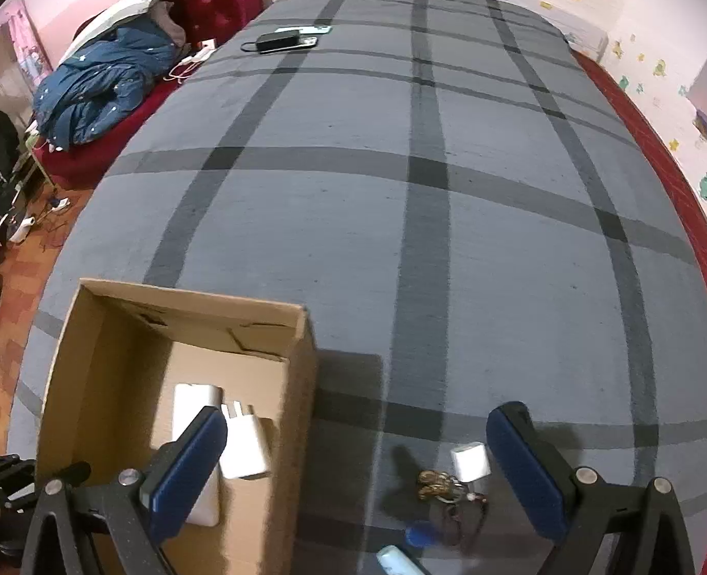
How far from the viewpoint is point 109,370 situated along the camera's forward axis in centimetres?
23.8

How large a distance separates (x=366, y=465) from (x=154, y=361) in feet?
0.790

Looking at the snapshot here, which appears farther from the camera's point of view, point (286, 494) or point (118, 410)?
point (118, 410)

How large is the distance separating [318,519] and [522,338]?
267 mm

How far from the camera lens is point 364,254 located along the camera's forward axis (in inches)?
13.37

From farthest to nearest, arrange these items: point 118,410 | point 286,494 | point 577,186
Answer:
1. point 577,186
2. point 118,410
3. point 286,494

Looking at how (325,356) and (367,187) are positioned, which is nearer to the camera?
(325,356)

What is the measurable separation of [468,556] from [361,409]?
183 millimetres

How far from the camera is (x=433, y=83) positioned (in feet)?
1.768

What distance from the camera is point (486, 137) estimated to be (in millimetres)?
447

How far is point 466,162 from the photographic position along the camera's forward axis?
41.2cm

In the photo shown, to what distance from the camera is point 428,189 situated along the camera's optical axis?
38.4cm

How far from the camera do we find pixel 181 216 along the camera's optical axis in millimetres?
370

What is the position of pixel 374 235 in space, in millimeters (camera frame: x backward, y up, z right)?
(-351, 58, 23)

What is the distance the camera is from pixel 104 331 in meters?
0.231

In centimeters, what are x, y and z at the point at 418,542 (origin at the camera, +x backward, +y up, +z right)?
(-20.7, -22.2, 5.7)

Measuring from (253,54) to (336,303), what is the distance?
735 mm

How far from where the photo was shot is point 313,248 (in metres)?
0.343

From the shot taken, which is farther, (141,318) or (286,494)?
(141,318)

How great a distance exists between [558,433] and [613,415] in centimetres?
8.4

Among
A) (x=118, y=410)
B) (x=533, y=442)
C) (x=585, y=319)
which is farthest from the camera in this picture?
(x=585, y=319)

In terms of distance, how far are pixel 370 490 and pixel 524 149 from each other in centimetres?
53.0

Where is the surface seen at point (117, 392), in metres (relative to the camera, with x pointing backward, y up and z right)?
(-0.252, -0.103, -0.251)
